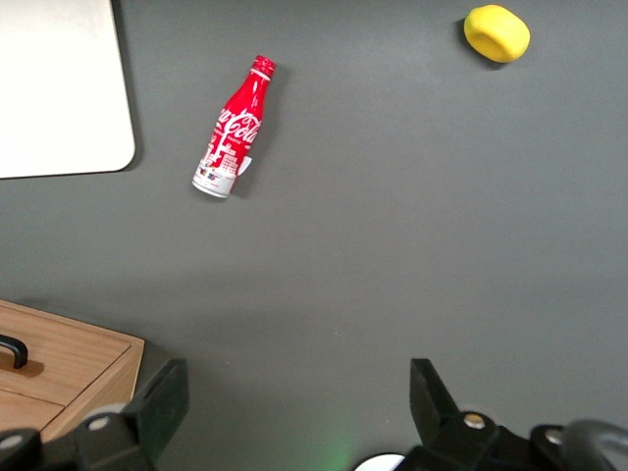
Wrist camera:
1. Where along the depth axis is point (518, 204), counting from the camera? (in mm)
The distance between the lens and point (518, 204) is 549 millimetres.
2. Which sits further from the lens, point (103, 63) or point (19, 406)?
Depth comparison of point (19, 406) and point (103, 63): the farther is point (103, 63).
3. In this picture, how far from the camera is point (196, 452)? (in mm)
From the lens, point (196, 452) is about 626 millimetres away.
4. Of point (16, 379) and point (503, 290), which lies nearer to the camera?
Comparing how far point (16, 379) and point (503, 290) are from the camera, the nearer is point (16, 379).
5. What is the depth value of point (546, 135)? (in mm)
Point (546, 135) has a depth from the camera of 529 millimetres.
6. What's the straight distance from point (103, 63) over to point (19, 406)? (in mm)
Taking depth into account, point (103, 63) and point (19, 406) are 433 millimetres apart.
